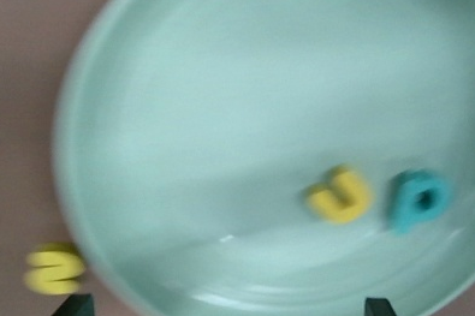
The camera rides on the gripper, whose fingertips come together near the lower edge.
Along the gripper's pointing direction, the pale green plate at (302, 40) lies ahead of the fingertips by 0.04 m.
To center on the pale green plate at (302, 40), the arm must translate right.
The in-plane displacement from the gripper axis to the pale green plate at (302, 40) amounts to 0.03 m to the right and 0.10 m up.
